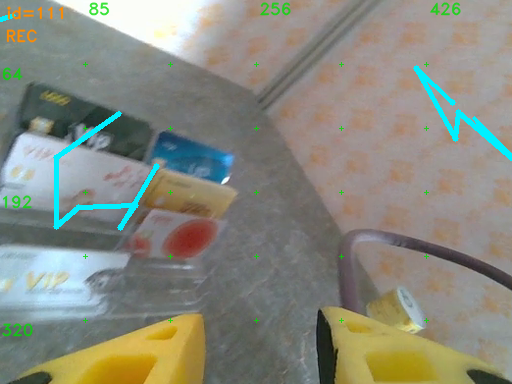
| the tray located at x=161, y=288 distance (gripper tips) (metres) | 0.288 |
